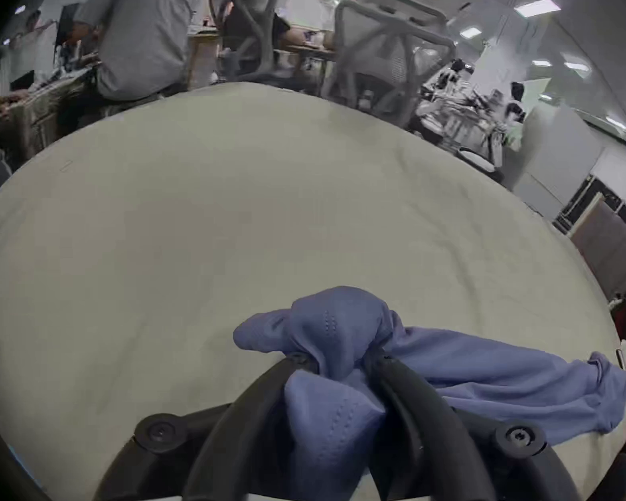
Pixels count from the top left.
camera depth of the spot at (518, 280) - 10.3 inches
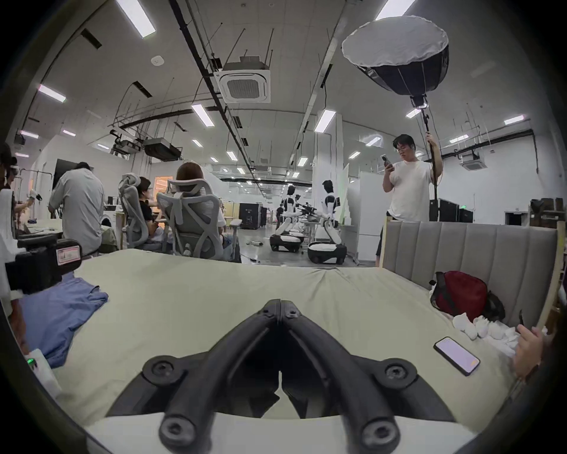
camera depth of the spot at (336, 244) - 116.7 inches
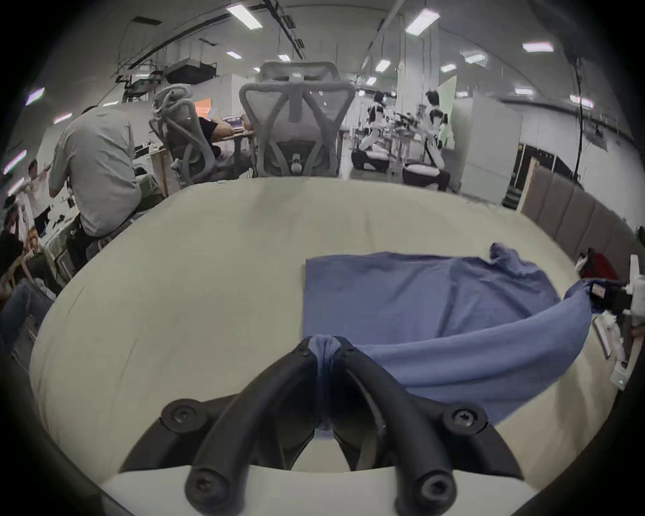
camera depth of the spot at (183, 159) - 37.3 inches
